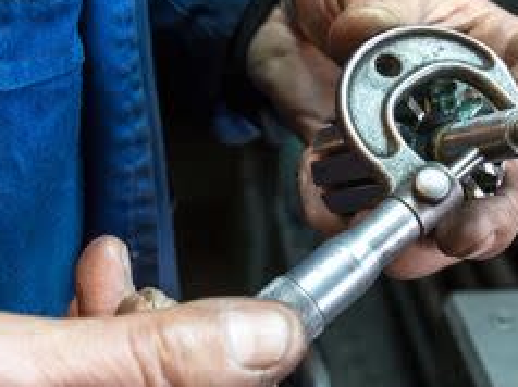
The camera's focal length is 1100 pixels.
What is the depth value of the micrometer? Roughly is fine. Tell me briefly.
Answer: The depth of the micrometer is 0.34 meters.
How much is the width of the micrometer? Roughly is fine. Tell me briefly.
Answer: For the micrometer, the width is 0.05 meters.
